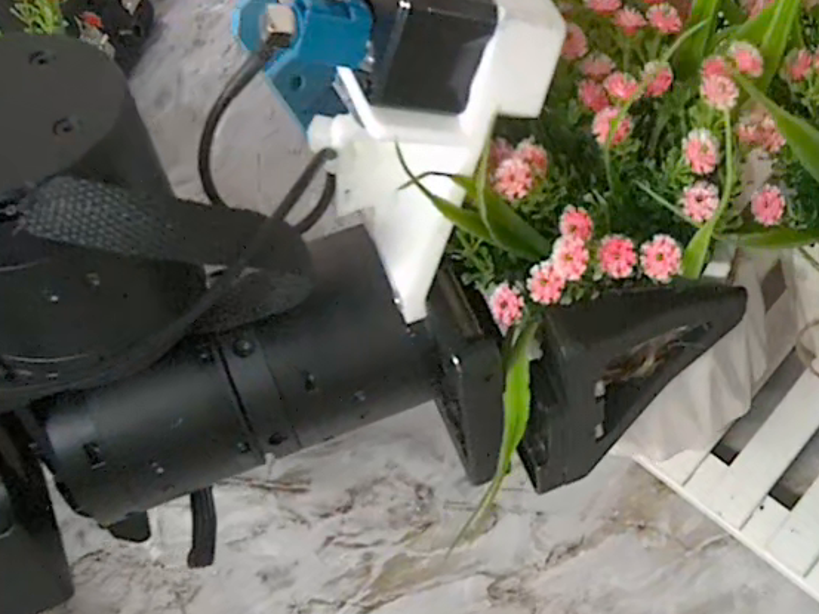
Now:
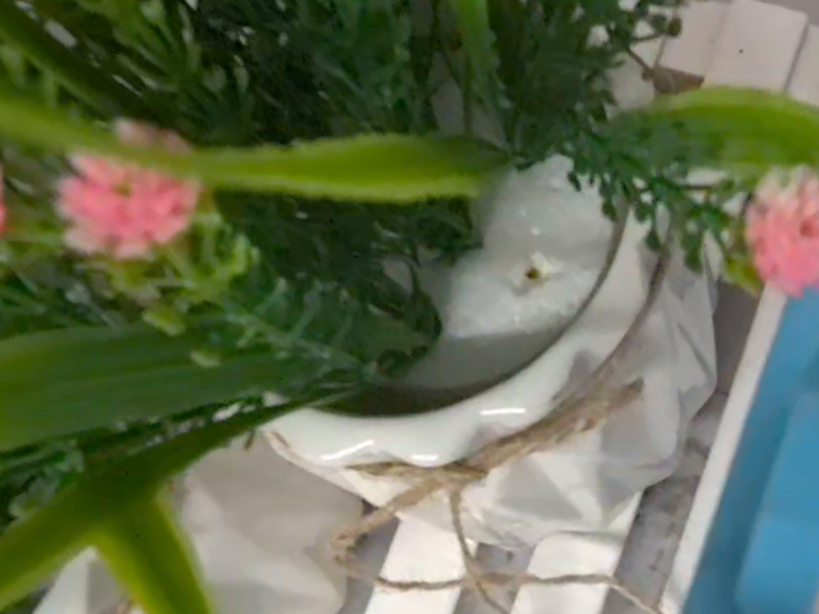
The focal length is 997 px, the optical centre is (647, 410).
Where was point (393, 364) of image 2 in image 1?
out of view
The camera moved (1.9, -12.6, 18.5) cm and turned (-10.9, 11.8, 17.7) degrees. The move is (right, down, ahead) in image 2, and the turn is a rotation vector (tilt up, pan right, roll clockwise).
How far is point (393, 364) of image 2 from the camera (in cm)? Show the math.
In image 1: out of view, so can't triangulate
Estimated depth ~ 16.3 cm
